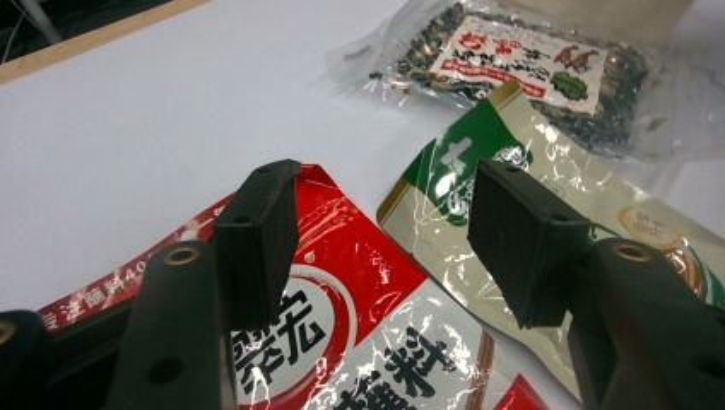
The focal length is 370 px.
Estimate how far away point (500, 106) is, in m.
0.228
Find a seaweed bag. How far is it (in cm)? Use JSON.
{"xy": [501, 132], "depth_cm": 22.6}
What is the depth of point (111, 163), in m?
0.244
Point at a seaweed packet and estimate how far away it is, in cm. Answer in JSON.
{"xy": [452, 46], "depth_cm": 30.2}
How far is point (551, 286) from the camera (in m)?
0.081
